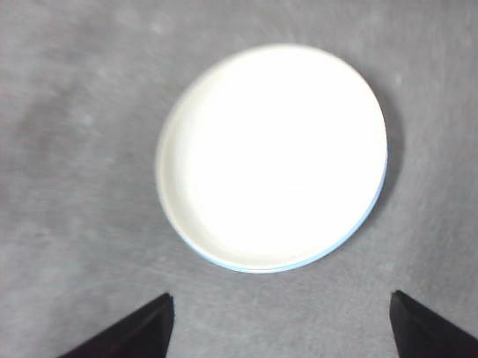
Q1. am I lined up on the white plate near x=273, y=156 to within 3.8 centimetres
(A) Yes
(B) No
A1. (A) Yes

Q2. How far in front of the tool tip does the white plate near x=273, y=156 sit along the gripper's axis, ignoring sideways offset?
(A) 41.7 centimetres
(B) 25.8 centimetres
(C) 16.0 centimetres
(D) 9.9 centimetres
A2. (B) 25.8 centimetres

